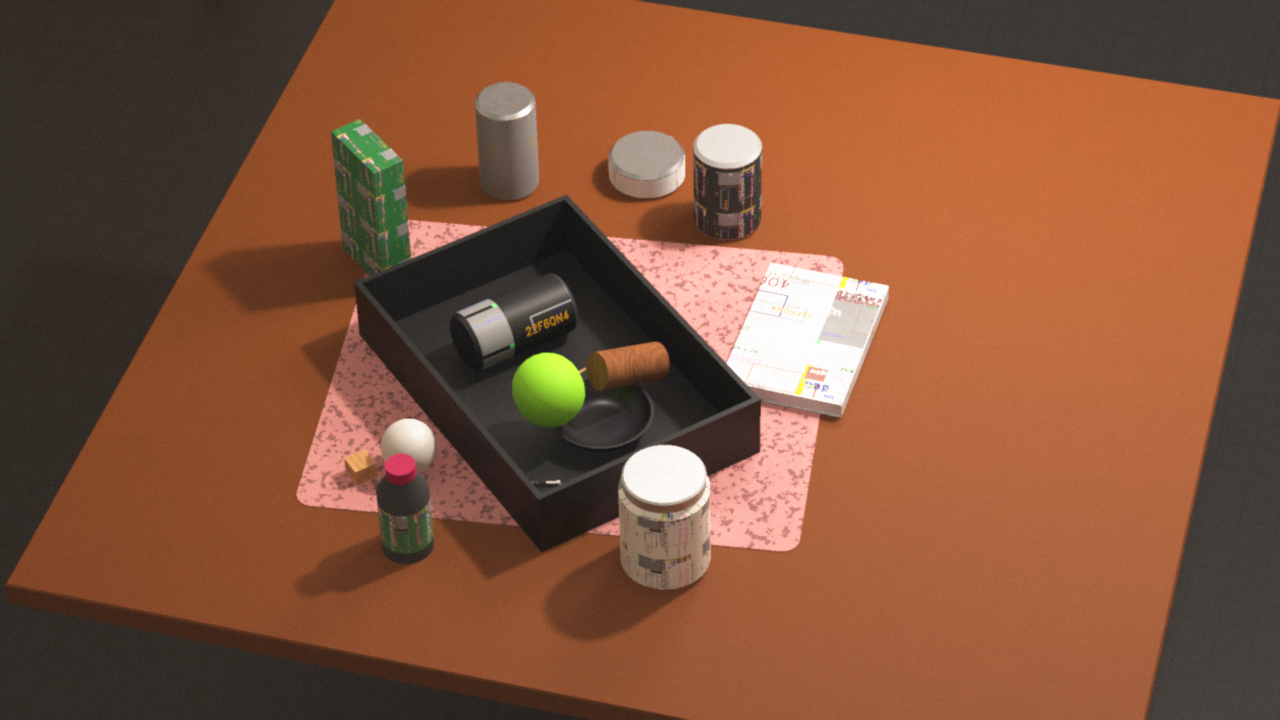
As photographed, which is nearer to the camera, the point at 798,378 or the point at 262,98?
the point at 798,378

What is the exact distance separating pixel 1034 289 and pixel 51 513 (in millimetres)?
1066

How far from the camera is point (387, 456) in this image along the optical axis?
11.140 ft

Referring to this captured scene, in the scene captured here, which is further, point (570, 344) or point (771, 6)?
point (771, 6)

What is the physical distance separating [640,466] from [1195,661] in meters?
1.05

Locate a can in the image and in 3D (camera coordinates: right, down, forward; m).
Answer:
(727, 181), at (0.094, -0.192, 3.618)

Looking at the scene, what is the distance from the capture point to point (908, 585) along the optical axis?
10.830 ft

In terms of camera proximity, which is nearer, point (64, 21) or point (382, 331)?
point (382, 331)

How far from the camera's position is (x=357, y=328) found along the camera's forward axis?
3586 mm

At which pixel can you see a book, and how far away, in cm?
(807, 338), 353.5 cm

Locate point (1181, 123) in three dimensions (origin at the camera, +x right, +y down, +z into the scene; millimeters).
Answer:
(614, -268, 3813)

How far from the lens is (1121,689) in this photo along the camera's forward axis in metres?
3.20

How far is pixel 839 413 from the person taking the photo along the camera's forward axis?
346.9 centimetres

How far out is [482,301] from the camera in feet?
11.55

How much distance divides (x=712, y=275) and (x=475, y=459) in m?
0.39

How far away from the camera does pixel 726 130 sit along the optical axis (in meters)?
3.65

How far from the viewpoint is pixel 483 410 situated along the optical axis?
11.437ft

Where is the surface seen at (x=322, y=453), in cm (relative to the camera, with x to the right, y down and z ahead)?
(-32.5, 9.6, 344.8)

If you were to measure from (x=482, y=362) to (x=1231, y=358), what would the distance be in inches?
51.77
